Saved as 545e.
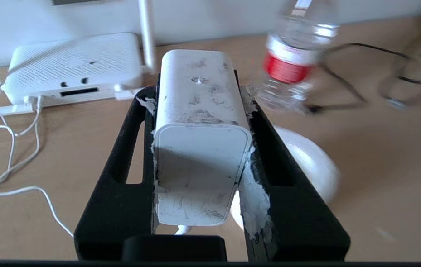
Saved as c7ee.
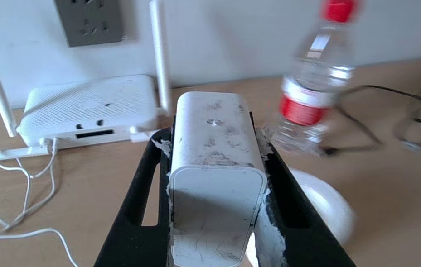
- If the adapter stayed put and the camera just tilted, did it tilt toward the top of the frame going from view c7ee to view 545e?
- No.
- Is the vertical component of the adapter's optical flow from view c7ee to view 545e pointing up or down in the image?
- Up.
